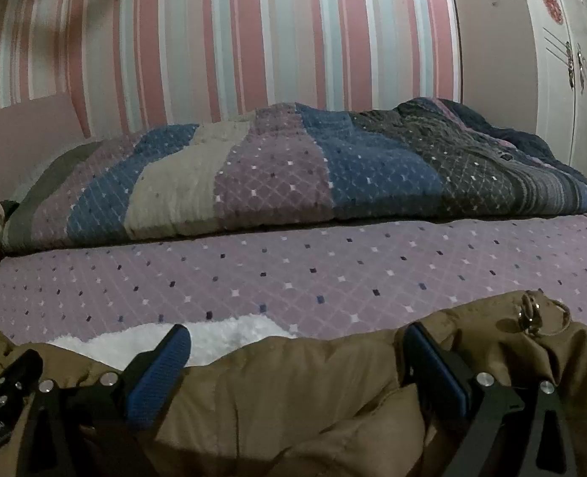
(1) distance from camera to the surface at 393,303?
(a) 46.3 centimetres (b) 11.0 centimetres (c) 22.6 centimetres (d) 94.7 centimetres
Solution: c
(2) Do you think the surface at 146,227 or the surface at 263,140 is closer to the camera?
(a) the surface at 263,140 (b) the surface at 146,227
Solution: b
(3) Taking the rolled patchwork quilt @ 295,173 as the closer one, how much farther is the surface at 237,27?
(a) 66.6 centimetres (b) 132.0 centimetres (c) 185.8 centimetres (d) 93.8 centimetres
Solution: a
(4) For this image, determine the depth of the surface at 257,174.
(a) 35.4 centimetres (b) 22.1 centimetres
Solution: a
